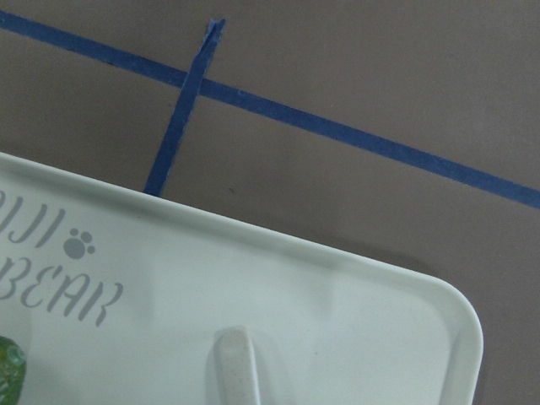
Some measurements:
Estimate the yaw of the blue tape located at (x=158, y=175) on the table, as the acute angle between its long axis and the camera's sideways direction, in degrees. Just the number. 71
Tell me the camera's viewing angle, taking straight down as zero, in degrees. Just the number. 6
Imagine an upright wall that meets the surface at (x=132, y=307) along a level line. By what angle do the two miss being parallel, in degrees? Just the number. 90
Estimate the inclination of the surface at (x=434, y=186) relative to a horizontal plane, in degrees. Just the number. 0
